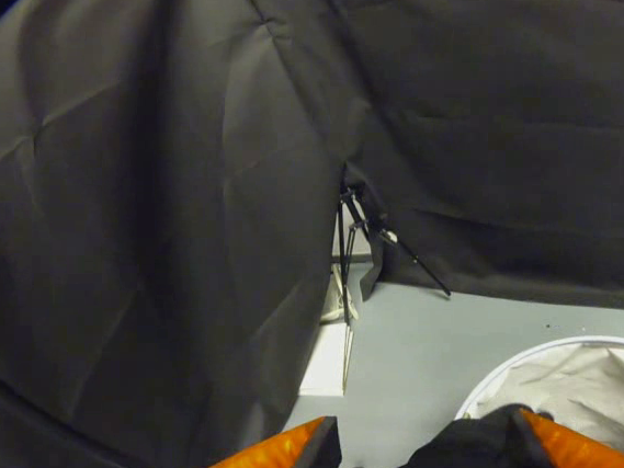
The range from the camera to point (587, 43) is 359 millimetres.
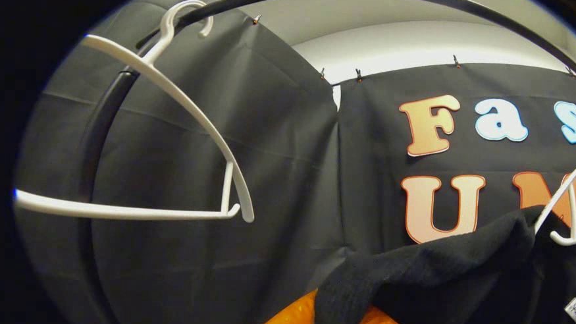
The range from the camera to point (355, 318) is 78 millimetres.
